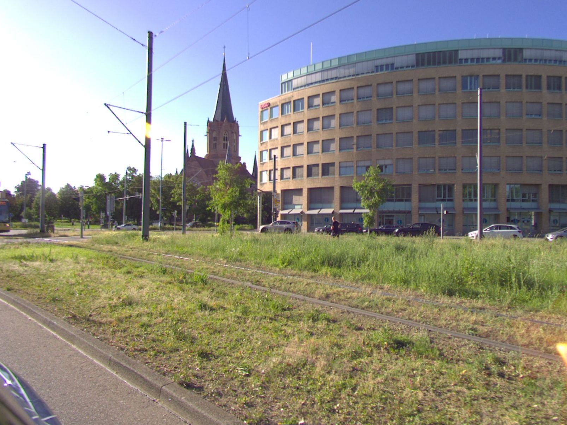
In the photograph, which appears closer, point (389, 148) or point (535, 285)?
point (535, 285)

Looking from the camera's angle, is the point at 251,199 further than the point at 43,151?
No

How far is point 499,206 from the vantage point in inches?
1758

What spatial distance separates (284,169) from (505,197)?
105 feet

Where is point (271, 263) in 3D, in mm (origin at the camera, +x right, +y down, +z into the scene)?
(-371, 1588, 11382)

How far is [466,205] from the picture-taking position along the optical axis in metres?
45.9

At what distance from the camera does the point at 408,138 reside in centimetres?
4764

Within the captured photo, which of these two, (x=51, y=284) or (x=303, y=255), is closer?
(x=51, y=284)

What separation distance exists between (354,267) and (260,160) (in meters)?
54.8

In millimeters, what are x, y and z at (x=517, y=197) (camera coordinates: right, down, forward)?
(31348, -1993, 45773)

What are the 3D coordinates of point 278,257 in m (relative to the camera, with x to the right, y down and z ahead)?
(-0.16, 1.42, 11.46)

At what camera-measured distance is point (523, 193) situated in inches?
1772

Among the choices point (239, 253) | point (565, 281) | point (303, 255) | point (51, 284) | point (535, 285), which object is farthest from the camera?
point (239, 253)

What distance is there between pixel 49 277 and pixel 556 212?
175ft

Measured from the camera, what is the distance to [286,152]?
5795cm

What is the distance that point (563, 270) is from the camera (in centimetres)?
827

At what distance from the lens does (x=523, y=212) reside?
143 feet

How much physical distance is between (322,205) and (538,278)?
154ft

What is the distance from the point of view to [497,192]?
45358mm

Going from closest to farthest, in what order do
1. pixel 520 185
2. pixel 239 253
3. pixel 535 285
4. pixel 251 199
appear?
pixel 535 285 < pixel 239 253 < pixel 251 199 < pixel 520 185

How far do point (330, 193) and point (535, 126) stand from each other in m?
28.3

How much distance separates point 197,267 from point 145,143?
11.0 meters

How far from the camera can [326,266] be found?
9716mm
